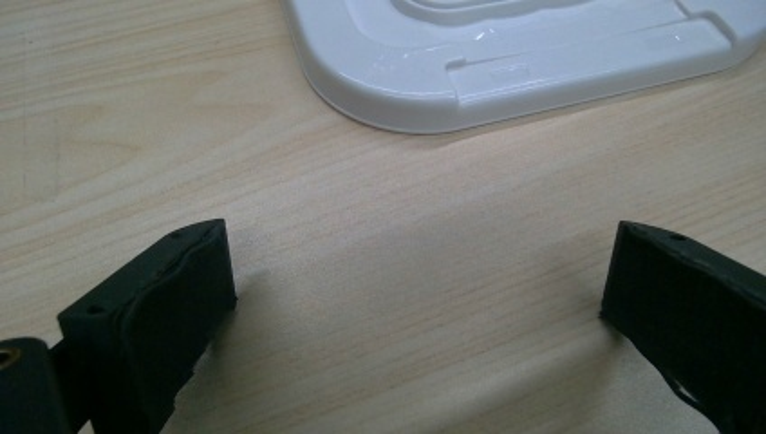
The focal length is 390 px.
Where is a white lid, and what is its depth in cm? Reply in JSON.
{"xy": [421, 66], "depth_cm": 11.7}
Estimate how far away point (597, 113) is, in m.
0.124
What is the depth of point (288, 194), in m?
0.112
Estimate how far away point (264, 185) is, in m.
0.114
